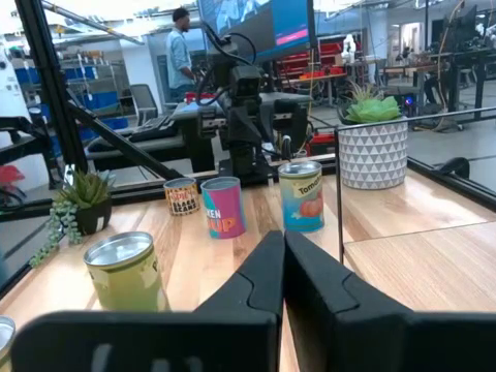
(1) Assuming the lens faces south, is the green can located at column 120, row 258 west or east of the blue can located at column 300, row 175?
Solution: east
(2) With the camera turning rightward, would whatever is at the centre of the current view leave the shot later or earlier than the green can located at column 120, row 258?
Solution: later
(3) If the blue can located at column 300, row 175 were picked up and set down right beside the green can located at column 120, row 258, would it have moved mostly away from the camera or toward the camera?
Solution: toward the camera
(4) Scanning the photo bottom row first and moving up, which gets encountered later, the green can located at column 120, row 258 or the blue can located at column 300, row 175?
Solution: the blue can
